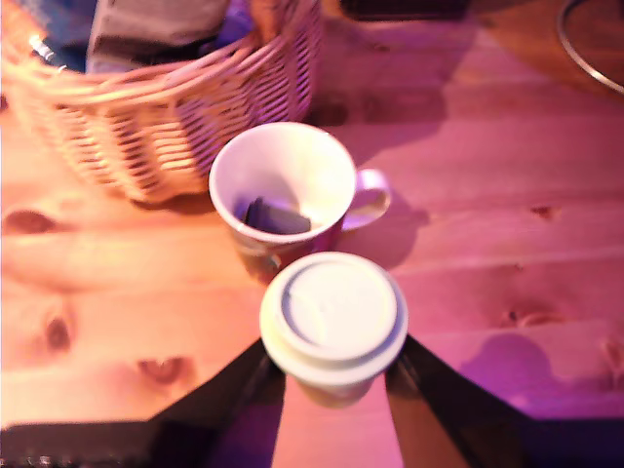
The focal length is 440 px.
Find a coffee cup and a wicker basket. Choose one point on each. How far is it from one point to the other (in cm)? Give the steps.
Coffee cup: pixel (291, 165), depth ≈ 29.5 cm
Wicker basket: pixel (141, 132), depth ≈ 24.6 cm
Gap across the image ≈ 8.1 cm
Depth gap = 29.5 − 24.6 = 4.9 cm
Total distance = √(gap across the image² + depth gap²) = √(8.1² + 4.9²) = 9.5 cm
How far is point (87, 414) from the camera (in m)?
0.259
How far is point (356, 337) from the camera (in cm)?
9.1
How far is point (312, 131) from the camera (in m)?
0.271
